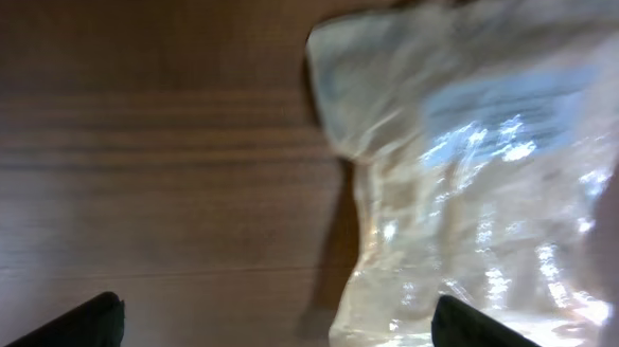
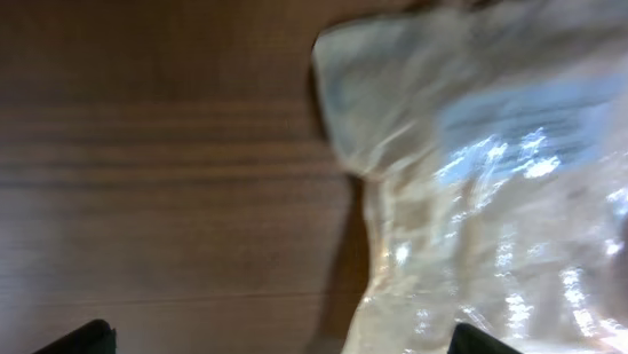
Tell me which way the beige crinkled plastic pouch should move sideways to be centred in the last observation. left
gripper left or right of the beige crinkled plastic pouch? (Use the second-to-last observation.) left
